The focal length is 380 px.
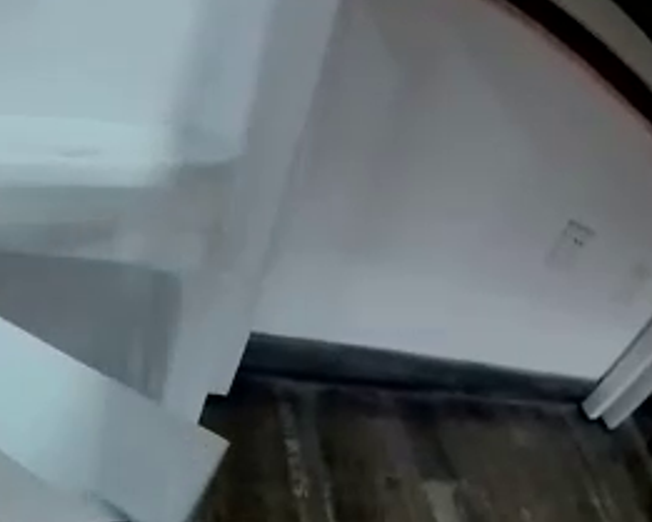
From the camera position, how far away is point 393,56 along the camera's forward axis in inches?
17.65

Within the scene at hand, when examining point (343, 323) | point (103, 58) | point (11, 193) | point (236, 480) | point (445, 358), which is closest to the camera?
point (11, 193)

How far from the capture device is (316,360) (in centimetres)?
68.9

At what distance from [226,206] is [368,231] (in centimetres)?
41.0

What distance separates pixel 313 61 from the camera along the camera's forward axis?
0.510 feet

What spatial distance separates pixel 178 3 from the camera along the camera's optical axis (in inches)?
5.73

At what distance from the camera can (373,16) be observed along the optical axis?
1.375ft

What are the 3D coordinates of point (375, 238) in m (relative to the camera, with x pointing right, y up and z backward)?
(0.072, 0.032, -0.578)

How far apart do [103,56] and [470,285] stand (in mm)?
649

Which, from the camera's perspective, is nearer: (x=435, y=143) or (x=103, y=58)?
(x=103, y=58)

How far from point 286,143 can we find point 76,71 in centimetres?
10.2

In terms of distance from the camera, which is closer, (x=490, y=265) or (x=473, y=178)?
(x=473, y=178)

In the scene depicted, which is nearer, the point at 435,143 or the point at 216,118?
the point at 216,118

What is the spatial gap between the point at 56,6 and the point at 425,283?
608mm

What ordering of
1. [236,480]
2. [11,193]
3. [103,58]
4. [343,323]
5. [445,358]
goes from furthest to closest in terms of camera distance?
[445,358], [343,323], [236,480], [103,58], [11,193]

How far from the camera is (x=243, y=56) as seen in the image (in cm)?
15.1

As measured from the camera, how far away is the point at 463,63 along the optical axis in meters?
0.475

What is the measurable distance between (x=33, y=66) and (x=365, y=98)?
0.390 m

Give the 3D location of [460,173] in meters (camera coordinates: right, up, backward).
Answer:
(0.188, 0.120, -0.556)

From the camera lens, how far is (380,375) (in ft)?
2.471

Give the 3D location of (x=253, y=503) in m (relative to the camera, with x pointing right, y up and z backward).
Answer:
(-0.080, -0.340, -0.465)

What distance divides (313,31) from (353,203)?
390mm

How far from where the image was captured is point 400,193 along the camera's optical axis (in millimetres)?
548
